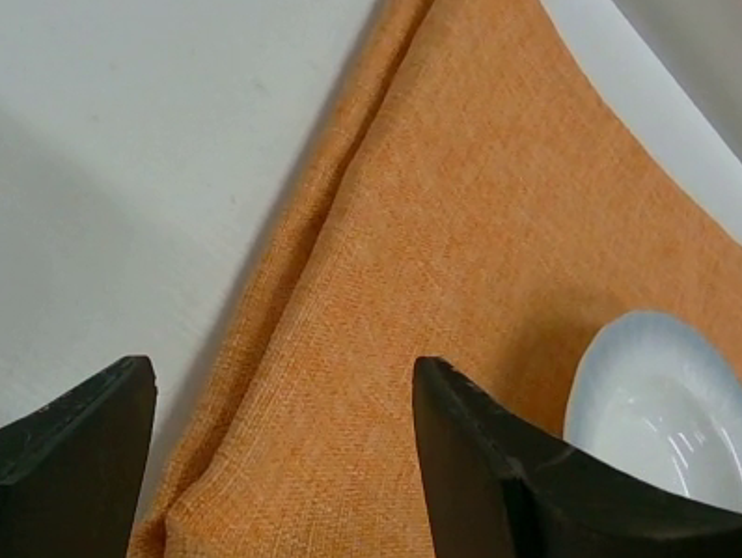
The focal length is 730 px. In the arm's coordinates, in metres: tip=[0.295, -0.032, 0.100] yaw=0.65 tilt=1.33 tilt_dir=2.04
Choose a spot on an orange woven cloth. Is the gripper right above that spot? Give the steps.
Orange woven cloth: at (476, 217)
Going straight down, the gripper lands at: (126, 442)
Error right in the image ≈ 0.155 m
Error up in the image ≈ 0.117 m
Image right, in the arm's axes = (cos(yaw), sin(yaw)) = (cos(0.65), sin(0.65)) = (0.796, 0.605)
Image up, in the arm's axes = (-sin(yaw), cos(yaw)) = (-0.605, 0.796)
Move = error right × image right + error up × image up = 0.155 × (0.796, 0.605) + 0.117 × (-0.605, 0.796) = (0.053, 0.187) m
Goal = tip + move = (0.295, -0.032) + (0.053, 0.187) = (0.348, 0.155) m
Distance to move = √(0.053² + 0.187²) = 0.194 m
Lined up (within 0.02 m)? 0.194 ≥ 0.02, so no
